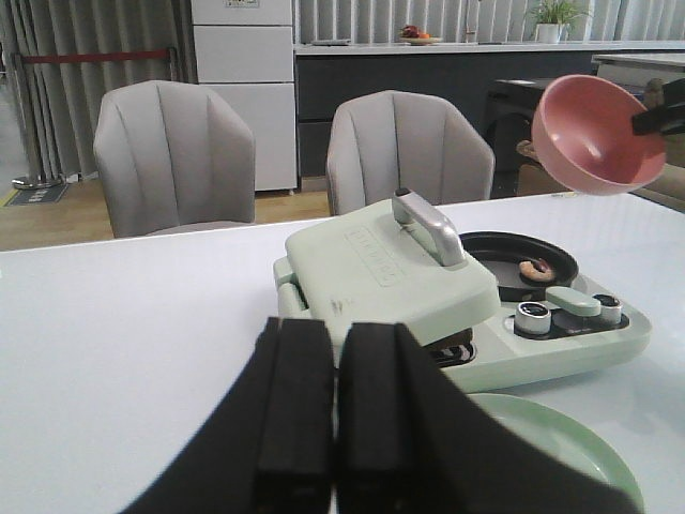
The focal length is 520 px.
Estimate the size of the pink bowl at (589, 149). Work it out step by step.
True span ≈ 12.4 cm
Edge pixels: (532, 134), (659, 134)
Span in pixels = 659 - 532 = 127 px
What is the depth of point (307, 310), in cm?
52.6
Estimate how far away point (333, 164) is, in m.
1.39
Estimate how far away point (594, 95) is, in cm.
55.8
